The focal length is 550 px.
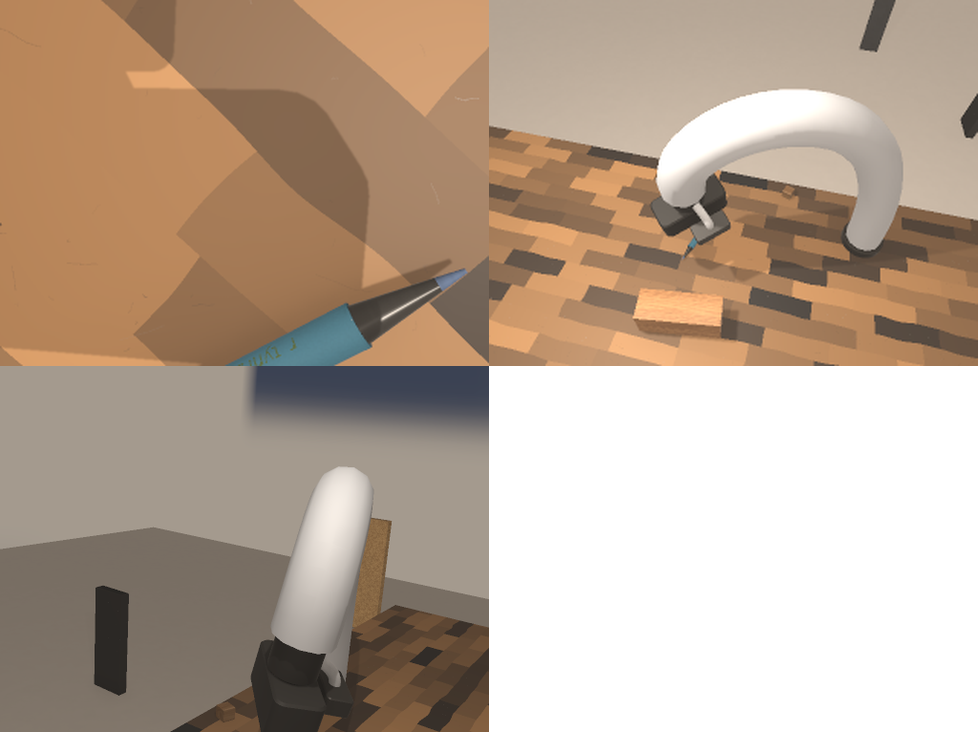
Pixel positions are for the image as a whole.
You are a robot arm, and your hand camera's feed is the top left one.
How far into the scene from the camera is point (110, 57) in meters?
0.161

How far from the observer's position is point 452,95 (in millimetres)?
155

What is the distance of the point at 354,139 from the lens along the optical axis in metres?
0.159

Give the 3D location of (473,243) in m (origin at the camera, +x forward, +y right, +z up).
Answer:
(0.162, 0.064, -0.017)

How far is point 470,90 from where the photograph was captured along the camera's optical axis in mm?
154

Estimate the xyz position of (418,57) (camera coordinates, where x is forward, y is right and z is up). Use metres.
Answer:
(0.154, 0.047, 0.034)

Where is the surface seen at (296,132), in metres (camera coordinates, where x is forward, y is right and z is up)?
(0.160, 0.015, 0.014)

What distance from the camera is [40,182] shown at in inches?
6.68

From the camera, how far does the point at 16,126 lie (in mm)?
167

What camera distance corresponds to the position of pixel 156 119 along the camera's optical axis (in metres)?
0.163

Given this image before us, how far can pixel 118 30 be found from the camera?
159mm

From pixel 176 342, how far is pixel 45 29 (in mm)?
106

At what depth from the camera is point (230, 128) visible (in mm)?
162
